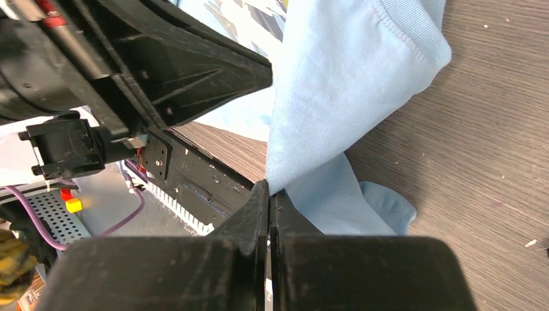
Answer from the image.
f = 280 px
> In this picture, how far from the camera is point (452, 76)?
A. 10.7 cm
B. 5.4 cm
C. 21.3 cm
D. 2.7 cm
C
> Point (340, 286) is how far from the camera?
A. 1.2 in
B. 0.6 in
A
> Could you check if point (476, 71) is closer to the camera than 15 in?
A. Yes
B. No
A
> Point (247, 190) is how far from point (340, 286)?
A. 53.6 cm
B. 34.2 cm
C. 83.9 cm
B
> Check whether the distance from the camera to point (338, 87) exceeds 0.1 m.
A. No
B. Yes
B
